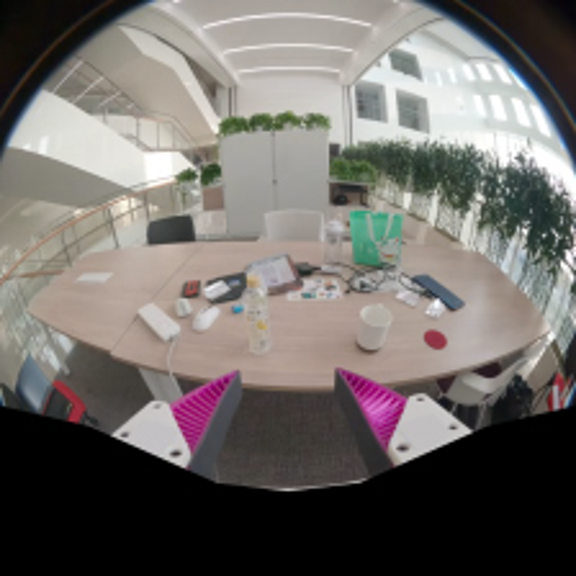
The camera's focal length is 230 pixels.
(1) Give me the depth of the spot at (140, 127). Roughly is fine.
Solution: About 2.95 meters
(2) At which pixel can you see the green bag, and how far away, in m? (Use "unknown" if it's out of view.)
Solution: (379, 237), 0.96 meters
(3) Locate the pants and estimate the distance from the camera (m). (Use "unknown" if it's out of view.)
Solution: unknown
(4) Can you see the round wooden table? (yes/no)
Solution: Yes
